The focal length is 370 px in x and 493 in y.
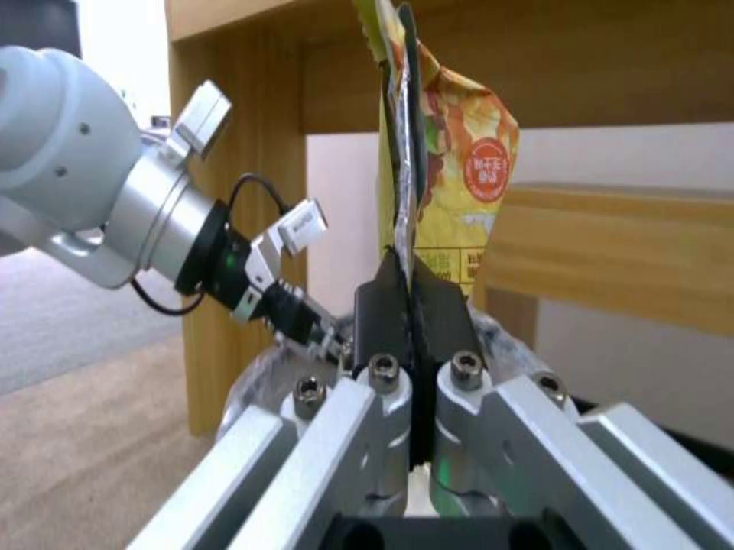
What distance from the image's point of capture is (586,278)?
1.224ft

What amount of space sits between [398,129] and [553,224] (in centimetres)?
31.2

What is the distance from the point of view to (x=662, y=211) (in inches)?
13.15

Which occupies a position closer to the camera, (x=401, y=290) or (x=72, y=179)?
(x=401, y=290)

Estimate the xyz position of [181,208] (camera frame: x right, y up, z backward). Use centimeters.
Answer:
(-13.9, 3.6, -27.5)

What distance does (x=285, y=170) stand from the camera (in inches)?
39.20

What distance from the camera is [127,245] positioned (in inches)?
10.70

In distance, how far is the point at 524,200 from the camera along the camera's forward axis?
399 mm

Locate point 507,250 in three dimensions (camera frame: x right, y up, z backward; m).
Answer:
(0.157, 0.020, -0.417)

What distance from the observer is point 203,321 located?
90.3 centimetres

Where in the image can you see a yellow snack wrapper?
[451, 168]

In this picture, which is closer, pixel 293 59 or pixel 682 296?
pixel 682 296

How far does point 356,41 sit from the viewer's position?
858 mm

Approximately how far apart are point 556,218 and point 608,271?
6.2 centimetres

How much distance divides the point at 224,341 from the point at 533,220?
0.80 meters

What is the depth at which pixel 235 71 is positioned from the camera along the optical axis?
0.86 metres

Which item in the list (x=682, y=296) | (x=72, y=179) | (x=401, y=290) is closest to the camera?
(x=401, y=290)

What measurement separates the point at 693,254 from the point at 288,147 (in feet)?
2.85
